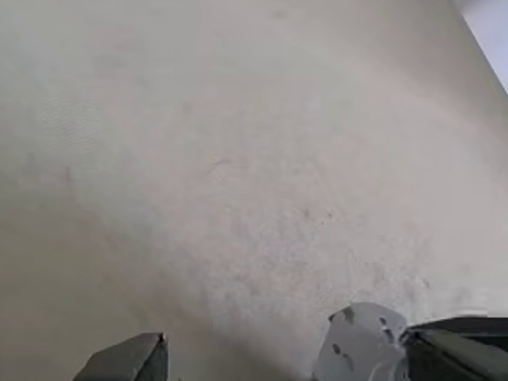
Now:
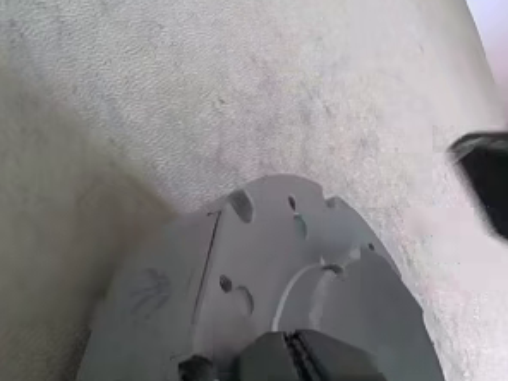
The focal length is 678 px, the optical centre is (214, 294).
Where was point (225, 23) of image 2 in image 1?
[338, 240]
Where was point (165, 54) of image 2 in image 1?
[302, 281]
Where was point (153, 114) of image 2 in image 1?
[302, 331]
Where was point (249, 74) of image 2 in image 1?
[363, 276]
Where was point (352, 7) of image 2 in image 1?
[431, 186]
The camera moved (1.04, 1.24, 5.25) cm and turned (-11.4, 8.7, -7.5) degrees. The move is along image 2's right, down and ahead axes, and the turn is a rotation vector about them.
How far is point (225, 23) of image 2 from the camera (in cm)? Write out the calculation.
In image 1: (338, 240)
Lens distortion: small
With the camera's turn undone = (338, 240) rotated by (11.4, -8.7, 7.5) degrees = (251, 113)
Parallax in y = 113 − 23 = 90 px
Pixels from centre = 113 − 294 = -181 px
Depth = (focal length × move down − pixels from centre × move ahead) / parallax = (678 × 1.24 − (-181) × 5.25) / 90 = (840.72 − (-950.25)) / 90 = 1790.97 / 90 = 19.9 cm
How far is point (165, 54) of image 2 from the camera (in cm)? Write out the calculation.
In image 1: (302, 281)
Lens distortion: small
With the camera's turn undone = (302, 281) rotated by (11.4, -8.7, 7.5) degrees = (209, 150)
Parallax in y = 150 − 54 = 96 px
Pixels from centre = 150 − 294 = -144 px
Depth = (focal length × move down − pixels from centre × move ahead) / parallax = (678 × 1.24 − (-144) × 5.25) / 96 = (840.72 − (-756)) / 96 = 1596.72 / 96 = 16.6 cm
